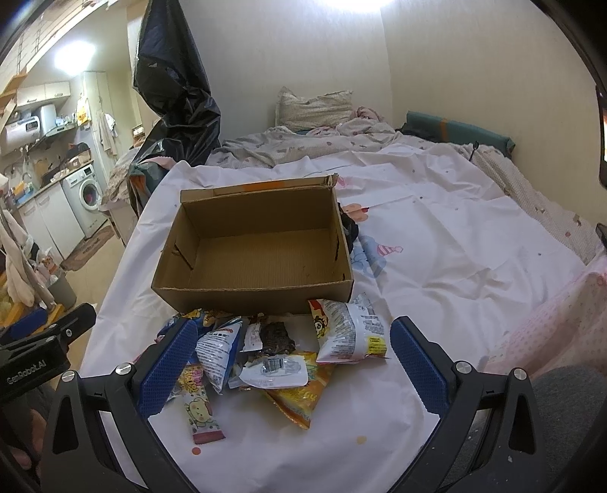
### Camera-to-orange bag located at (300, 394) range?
0.206 metres.

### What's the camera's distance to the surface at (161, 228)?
0.544 metres.

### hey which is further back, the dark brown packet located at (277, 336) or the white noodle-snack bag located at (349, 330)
The dark brown packet.

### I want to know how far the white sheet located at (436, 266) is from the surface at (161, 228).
0.636 metres.

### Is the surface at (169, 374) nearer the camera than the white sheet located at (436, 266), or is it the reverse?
The surface at (169, 374).

